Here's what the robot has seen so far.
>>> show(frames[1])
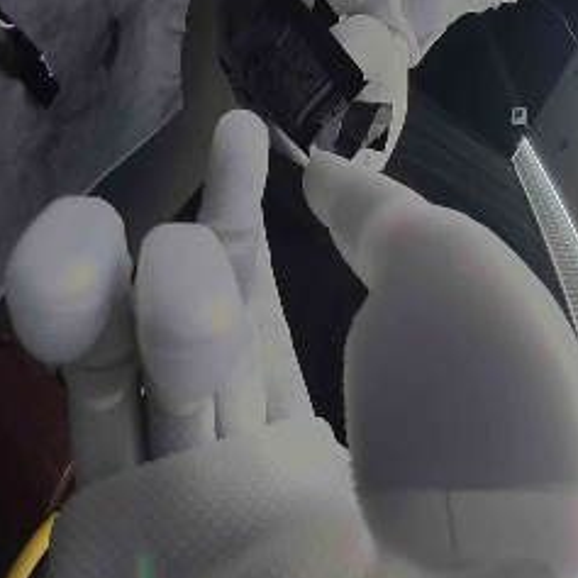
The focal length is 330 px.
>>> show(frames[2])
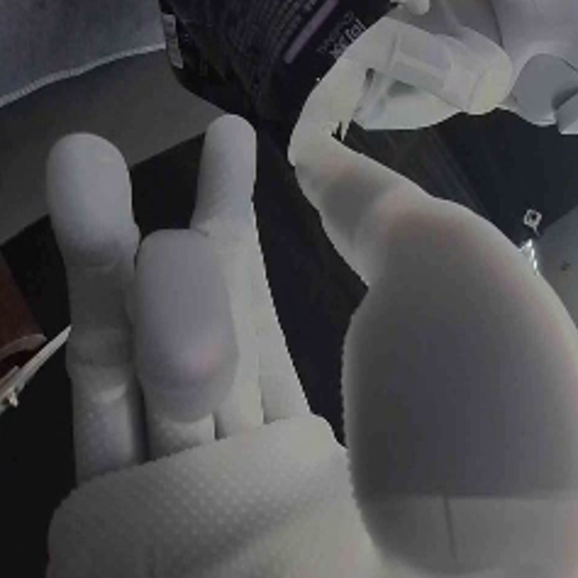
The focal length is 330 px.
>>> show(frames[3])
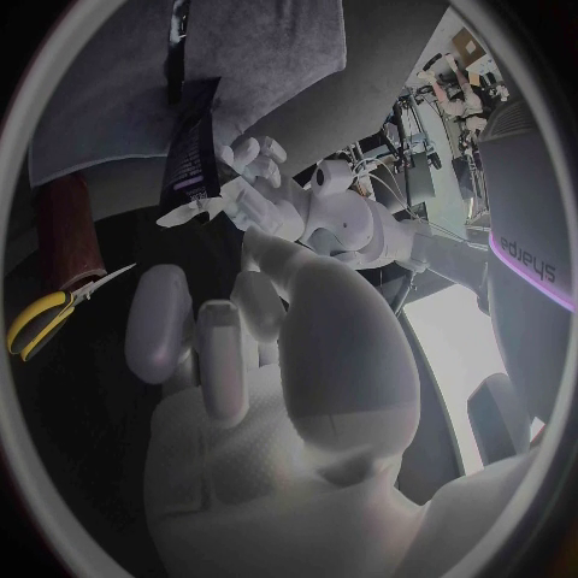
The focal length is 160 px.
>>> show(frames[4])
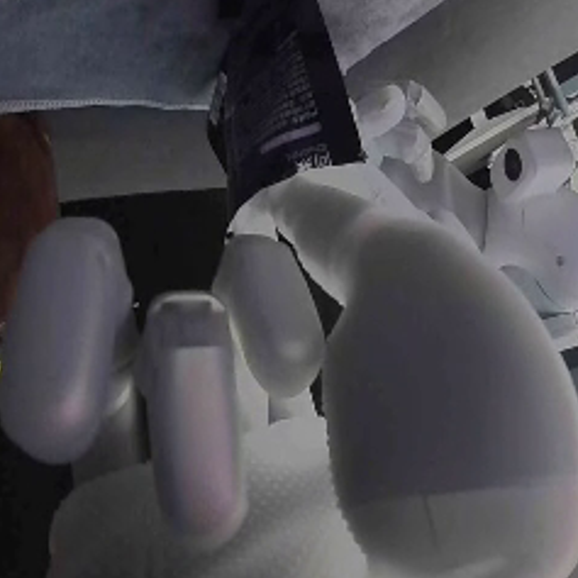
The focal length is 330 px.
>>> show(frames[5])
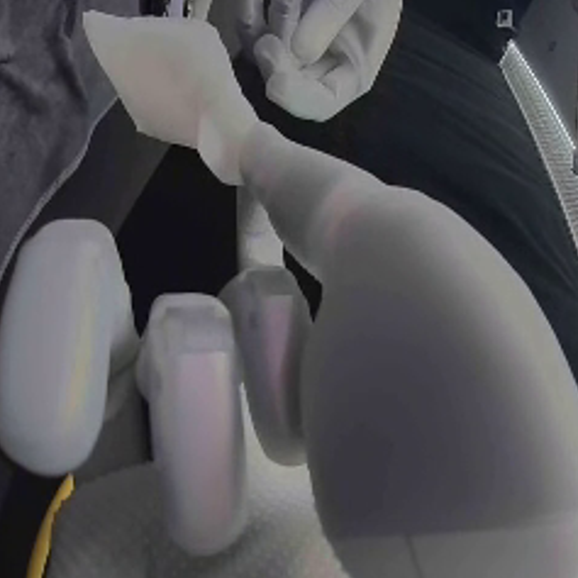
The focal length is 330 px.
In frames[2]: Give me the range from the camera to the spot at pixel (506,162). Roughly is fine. About 202 cm
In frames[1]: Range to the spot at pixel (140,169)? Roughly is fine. About 32 cm
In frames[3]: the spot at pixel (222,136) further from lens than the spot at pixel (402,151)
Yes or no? No
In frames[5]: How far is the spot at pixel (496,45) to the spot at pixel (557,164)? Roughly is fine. About 116 cm
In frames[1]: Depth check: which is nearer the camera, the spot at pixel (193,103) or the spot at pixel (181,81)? The spot at pixel (181,81)
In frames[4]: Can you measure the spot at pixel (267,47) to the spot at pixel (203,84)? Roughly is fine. About 9 cm
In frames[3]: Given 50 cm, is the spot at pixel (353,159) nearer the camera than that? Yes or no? No
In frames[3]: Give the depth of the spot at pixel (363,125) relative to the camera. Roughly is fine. About 38 cm
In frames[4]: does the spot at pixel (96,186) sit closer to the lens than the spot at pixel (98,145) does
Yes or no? No
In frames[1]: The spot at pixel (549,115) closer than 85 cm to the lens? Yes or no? No
